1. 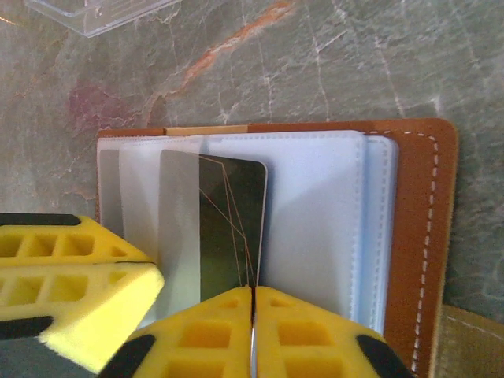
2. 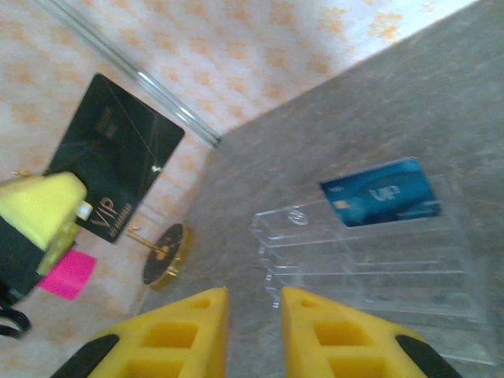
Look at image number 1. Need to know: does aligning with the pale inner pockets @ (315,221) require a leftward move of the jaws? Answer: No
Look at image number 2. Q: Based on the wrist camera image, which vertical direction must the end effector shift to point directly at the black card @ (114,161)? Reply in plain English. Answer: Nudge it up.
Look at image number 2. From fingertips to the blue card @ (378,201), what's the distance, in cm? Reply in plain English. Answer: 19.5 cm in a straight line.
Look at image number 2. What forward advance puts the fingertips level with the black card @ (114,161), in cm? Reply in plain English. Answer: About 8.8 cm, forward only.
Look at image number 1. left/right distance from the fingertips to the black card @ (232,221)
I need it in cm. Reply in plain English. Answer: 0.8 cm to the left, approximately.
